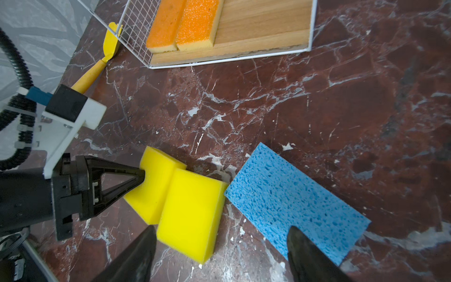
Prompt: In the camera's picture, would you move the gripper up or down to point at the orange-faced rectangular foam sponge at pixel (196,34)?
Response: Up.

Prompt: Estimate depth: the orange-faced rectangular foam sponge at pixel (196,34).
Response: 27.2 cm.

Prompt: How far laterally do the gripper fingers have to travel to be aligned with the thick yellow sponge at pixel (146,198)?
Response: 10.3 cm to the left.

Prompt: Relative to where the hand is now, is the light-blue sponge at pixel (279,198) left or right?
Response: Right.

Prompt: Still short of the light-blue sponge at pixel (279,198) after the jaws advance 2.9 cm straight ahead? Write 1 for yes and 0 for no.
Response: 1

Prompt: Is the orange-faced rectangular foam sponge at pixel (196,34) left or right of the gripper, and by how much?
Response: 3.6 cm to the left.

